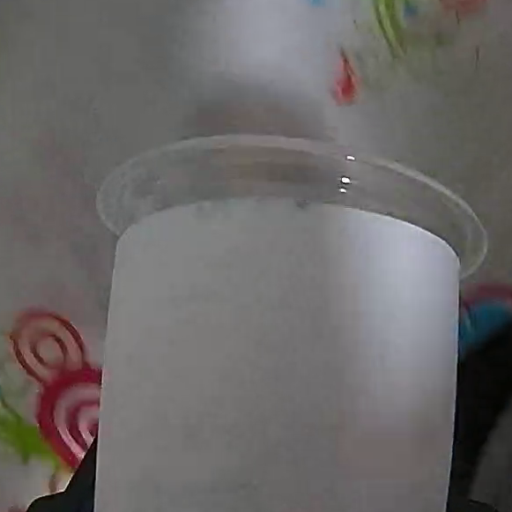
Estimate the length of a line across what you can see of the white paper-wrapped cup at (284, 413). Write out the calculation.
Actual size ≈ 6.0 cm
Opposite edges: (101, 410), (452, 416)
Size in pixels = √((452 − 101)² + (416 − 410)²) = 351 px
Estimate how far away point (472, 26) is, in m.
0.159
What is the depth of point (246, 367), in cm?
7.6
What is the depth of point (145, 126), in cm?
17.5
